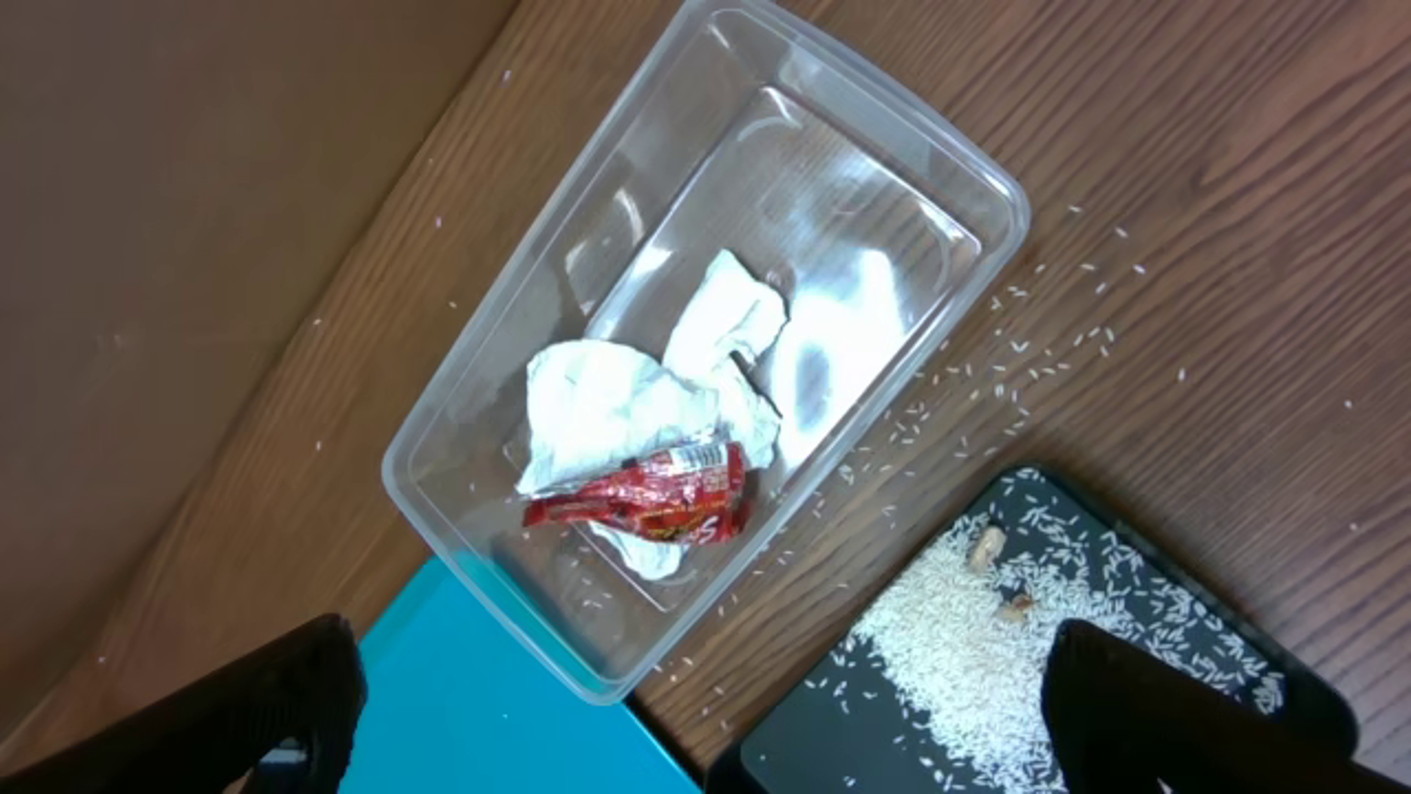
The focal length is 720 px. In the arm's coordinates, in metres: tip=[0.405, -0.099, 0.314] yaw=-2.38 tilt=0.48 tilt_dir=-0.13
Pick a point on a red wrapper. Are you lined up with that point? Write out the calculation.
Red wrapper: pixel (669, 497)
Spot straight below the gripper: (880, 423)
Gap right in the image ≈ -0.116 m
Gap up in the image ≈ -0.044 m
Image right, in the arm's axes = (cos(yaw), sin(yaw)) = (cos(-2.38), sin(-2.38)) = (-0.724, -0.690)
Image up, in the arm's axes = (-sin(yaw), cos(yaw)) = (0.690, -0.724)
Move = gap right × image right + gap up × image up = -0.116 × (-0.724, -0.690) + (-0.044) × (0.690, -0.724) = (0.054, 0.112) m
Goal = tip + move = (0.405, -0.099) + (0.054, 0.112) = (0.459, 0.013) m
Distance to move = √(0.054² + 0.112²) = 0.124 m
Lined up (within 0.02 m)? 0.124 ≥ 0.02, so no
